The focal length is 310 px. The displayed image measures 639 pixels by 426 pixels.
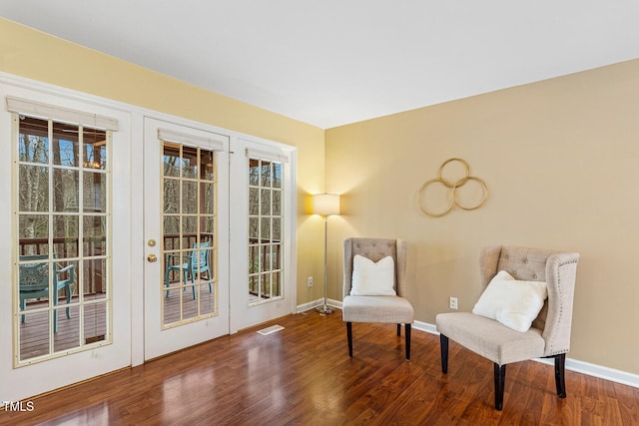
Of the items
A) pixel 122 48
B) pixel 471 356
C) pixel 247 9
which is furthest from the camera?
pixel 471 356

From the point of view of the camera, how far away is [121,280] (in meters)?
2.49

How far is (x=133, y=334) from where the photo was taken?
8.39ft

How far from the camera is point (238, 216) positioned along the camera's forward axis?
3.31 metres

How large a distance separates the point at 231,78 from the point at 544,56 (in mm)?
2532

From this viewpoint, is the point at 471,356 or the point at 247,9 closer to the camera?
the point at 247,9

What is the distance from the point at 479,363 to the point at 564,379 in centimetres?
58

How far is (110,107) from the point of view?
242 cm

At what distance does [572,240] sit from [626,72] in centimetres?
136

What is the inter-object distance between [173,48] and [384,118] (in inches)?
92.2

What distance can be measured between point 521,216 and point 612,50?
1374 millimetres

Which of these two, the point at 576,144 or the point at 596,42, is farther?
the point at 576,144

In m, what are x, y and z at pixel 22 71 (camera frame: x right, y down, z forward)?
(-1.95, -0.93, 2.05)

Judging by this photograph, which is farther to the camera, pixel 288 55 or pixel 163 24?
pixel 288 55

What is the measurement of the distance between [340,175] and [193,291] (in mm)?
2280

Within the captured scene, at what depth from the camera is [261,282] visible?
3.60 m

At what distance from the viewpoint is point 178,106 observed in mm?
2834

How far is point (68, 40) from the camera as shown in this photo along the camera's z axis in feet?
7.25

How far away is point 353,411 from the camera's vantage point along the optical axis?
6.57ft

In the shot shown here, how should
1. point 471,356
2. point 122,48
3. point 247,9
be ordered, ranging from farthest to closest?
point 471,356
point 122,48
point 247,9

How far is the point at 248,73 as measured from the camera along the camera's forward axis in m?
2.70

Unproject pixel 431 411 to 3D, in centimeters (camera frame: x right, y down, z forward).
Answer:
(73, 129, 202)

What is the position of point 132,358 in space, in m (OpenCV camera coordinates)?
(-1.53, 1.19, 2.54)
